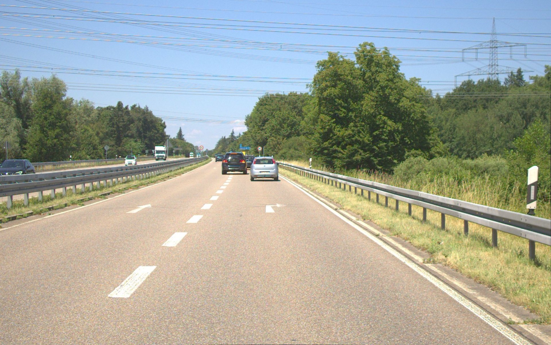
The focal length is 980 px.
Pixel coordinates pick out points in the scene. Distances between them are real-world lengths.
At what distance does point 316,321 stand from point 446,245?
7230mm

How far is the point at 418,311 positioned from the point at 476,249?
5.39 m

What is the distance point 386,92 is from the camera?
77438mm

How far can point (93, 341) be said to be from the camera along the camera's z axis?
811cm

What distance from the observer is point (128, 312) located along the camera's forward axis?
376 inches

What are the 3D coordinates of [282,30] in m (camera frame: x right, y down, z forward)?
(0.50, -8.04, 57.76)

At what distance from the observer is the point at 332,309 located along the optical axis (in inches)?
387

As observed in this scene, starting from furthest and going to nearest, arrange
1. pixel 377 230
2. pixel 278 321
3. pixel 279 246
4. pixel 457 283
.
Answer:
pixel 377 230, pixel 279 246, pixel 457 283, pixel 278 321

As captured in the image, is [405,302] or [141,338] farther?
[405,302]

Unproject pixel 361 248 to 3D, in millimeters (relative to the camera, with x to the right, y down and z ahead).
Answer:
(1448, 1298, 16192)

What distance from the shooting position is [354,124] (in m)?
78.9

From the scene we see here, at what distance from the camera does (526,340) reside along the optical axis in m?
8.19

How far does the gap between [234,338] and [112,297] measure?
2755 millimetres

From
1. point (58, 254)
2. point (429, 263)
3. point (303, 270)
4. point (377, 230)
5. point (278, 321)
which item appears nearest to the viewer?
point (278, 321)

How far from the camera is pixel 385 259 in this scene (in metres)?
14.5

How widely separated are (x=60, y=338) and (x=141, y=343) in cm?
75

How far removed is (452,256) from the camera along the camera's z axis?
45.8 feet

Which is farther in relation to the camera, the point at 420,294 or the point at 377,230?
the point at 377,230

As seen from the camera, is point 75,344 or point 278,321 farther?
point 278,321

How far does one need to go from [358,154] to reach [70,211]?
171 ft

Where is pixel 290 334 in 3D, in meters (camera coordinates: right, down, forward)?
(0.14, 1.41, 8.44)

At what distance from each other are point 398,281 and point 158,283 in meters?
2.93

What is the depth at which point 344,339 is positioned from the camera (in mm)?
8306
